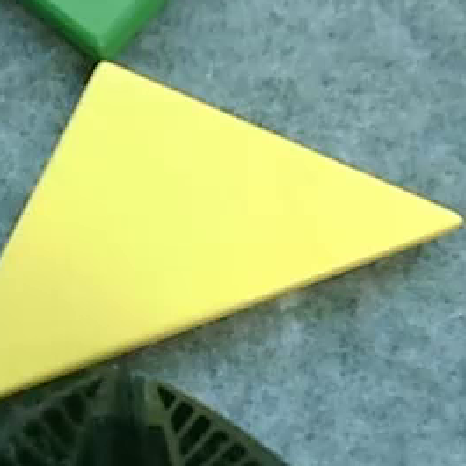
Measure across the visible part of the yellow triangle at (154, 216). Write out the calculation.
Actual size ≈ 4.8 cm
Opposite edges: (98, 65), (194, 325)
Apparent size = √((194 − 98)² + (325 − 65)²) = 277 px
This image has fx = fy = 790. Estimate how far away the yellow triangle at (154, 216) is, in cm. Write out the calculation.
Distance from the camera = focal length × actual size / apparent size = 790 × 4.8 / 277 = 13.7 cm
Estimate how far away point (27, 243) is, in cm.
13.1
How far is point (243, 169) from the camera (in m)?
0.133
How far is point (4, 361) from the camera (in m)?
0.127
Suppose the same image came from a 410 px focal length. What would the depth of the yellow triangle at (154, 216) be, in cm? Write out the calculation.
Distance from the camera = focal length × actual size / apparent size = 410 × 4.8 / 277 = 7.1 cm
